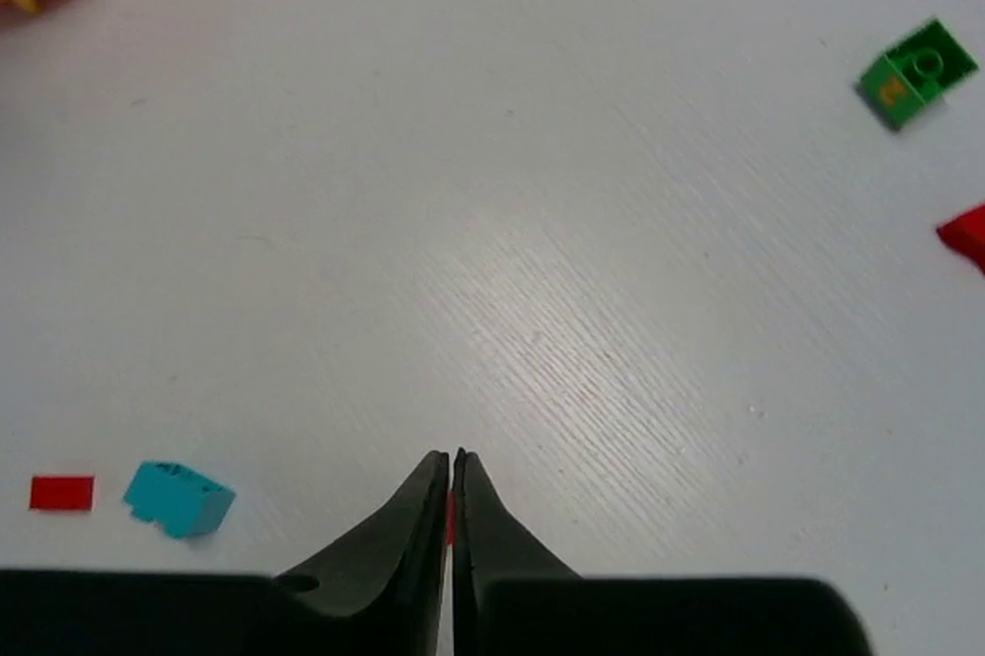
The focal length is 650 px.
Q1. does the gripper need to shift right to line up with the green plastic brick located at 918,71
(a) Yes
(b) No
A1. a

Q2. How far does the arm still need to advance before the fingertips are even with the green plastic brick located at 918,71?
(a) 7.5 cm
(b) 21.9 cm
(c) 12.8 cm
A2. b

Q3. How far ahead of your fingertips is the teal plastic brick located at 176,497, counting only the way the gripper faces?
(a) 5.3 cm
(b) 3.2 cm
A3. a

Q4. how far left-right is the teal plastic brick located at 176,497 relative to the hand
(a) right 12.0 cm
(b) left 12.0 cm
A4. b

